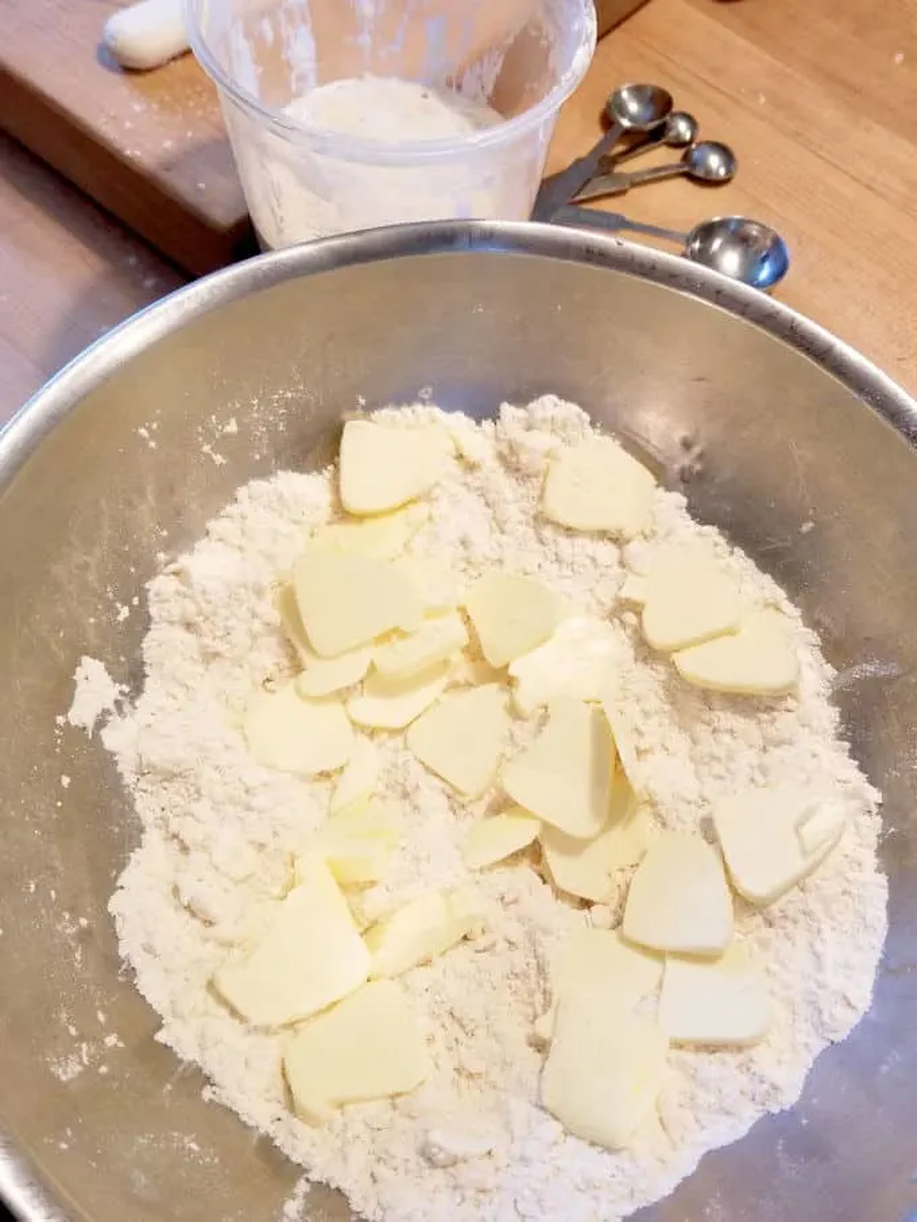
Question: what is distance of the measuring spoon handle at (627, 181) to the camera
Measure in cm. A rough figure will do. Format: JSON
Answer: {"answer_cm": 61}

Question: checking depth order, the pat of butter at (298, 956) or the metal measuring spoon at (705, 243) nearer the camera? Format: JSON
Answer: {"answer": "pat of butter"}

Question: how much deeper in the frame is the point at (95, 265) than the point at (281, 607)
Measure in cm. A rough figure will do. Format: JSON
Answer: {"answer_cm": 9}

Question: Looking at this photo, is the point at (356, 487) or the point at (780, 49) farther from where the picture was taken? Format: JSON
Answer: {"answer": "point at (780, 49)"}

Question: Distance from the metal measuring spoon at (705, 243) to the measuring spoon handle at (627, 181), in cm? A rough figure will do. Format: JSON
Answer: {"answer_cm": 4}

